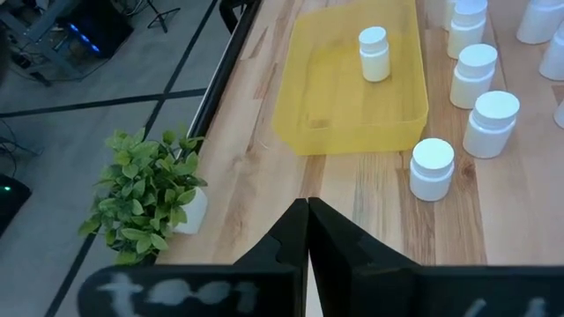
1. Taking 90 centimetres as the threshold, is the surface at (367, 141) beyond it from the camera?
nope
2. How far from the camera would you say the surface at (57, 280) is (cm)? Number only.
146.8
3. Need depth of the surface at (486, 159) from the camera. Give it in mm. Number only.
320
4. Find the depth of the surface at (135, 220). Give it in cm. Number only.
32.9
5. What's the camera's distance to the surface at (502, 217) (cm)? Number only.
28.6
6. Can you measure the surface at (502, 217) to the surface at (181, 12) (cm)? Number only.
307.5
